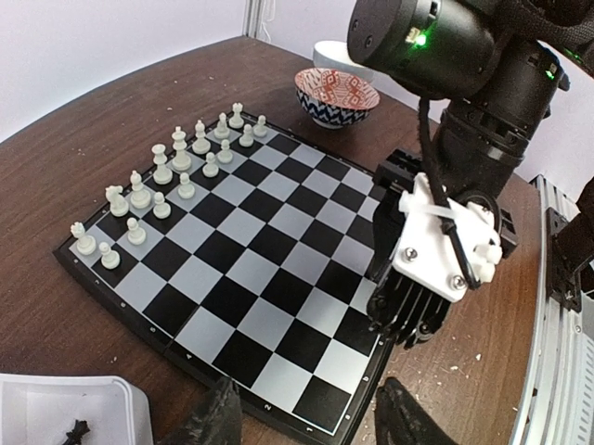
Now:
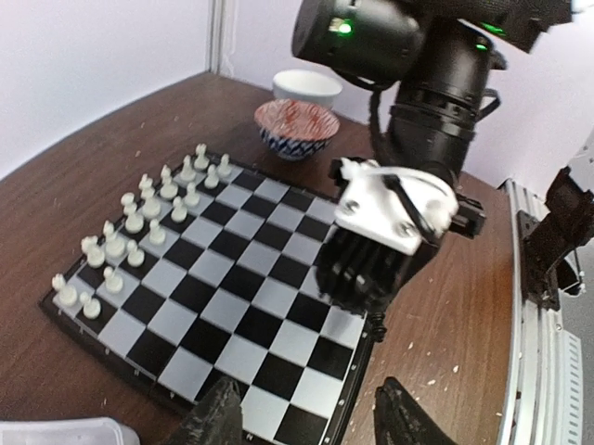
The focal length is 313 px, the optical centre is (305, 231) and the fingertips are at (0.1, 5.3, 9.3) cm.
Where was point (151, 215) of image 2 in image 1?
[182, 168]
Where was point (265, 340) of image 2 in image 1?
[293, 307]
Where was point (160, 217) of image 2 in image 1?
[190, 171]
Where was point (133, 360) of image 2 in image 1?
[149, 316]
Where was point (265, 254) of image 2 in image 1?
[298, 218]
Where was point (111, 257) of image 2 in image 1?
[136, 207]
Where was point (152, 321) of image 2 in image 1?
[174, 276]
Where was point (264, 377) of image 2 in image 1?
[288, 346]
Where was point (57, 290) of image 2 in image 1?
[75, 237]
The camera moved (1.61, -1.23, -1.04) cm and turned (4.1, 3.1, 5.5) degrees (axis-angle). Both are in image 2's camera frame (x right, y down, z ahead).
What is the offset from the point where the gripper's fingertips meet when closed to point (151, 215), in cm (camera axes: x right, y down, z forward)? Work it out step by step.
Same point in image 1: (182, 168)
Lens distortion: too large to triangulate
Depth ≈ 29.7 cm
Right of the camera ≈ -15.9 cm
Down from the camera ≈ -1.6 cm
Offset = (right, down, depth) - fingertips = (-15.9, -1.6, 29.7) - (0.1, 5.3, 9.3) = (-16.0, -6.9, 20.4) cm
Is that point where the fingertips would close? no
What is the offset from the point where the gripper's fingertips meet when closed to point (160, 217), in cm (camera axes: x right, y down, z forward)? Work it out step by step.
Same point in image 1: (190, 171)
Lens distortion: too large to triangulate
Depth ≈ 30.2 cm
Right of the camera ≈ -15.1 cm
Down from the camera ≈ -1.5 cm
Offset = (right, down, depth) - fingertips = (-15.1, -1.5, 30.2) - (0.1, 5.3, 9.3) = (-15.2, -6.8, 20.9) cm
Is that point where the fingertips would close? no
